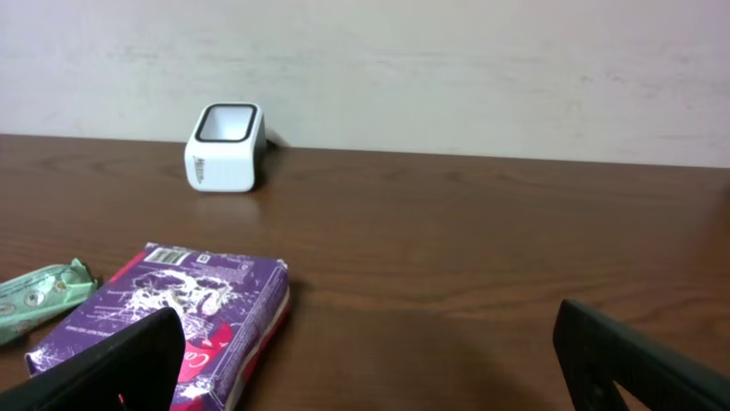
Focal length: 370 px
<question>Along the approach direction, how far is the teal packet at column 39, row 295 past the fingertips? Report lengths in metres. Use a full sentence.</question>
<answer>For the fingertips to be even with the teal packet at column 39, row 295, the arm must advance 0.158 m.</answer>
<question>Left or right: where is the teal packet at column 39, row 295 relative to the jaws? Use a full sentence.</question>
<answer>To center on the teal packet at column 39, row 295, the arm must translate left.</answer>
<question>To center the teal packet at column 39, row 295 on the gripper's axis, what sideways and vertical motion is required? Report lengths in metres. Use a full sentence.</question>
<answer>The sideways and vertical offset from the gripper's axis to the teal packet at column 39, row 295 is 0.254 m left and 0.113 m down.</answer>
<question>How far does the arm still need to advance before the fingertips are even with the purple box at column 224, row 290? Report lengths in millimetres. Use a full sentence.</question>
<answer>Projected onto the approach axis, the distance from the fingertips to the purple box at column 224, row 290 comes to 133 mm.</answer>
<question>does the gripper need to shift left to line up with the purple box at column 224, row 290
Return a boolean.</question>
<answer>true</answer>
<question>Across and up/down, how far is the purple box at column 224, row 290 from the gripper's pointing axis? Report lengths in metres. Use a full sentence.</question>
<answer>The in-plane displacement from the gripper axis to the purple box at column 224, row 290 amounts to 0.095 m left and 0.088 m down.</answer>
